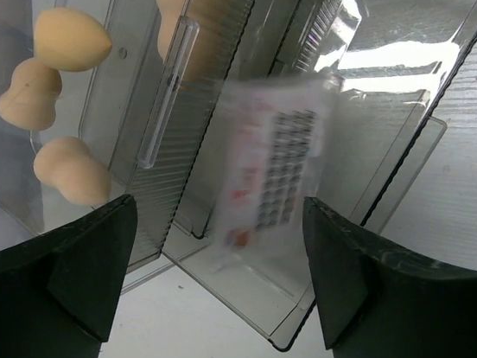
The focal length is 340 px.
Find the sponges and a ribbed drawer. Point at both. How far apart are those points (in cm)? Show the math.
Sponges: at (71, 39), depth ≈ 20.9 cm
Ribbed drawer: at (392, 171), depth ≈ 25.2 cm
Difference in the image plane ≈ 23.5 cm
Depth difference = 25.2 - 20.9 = 4.3 cm
Straight-line distance = sqrt(difference in the image plane^2 + depth difference^2) = sqrt(23.5^2 + 4.3^2) = 23.9 cm
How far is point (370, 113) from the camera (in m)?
0.257
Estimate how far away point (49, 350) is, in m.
0.082
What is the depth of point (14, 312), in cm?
6.8
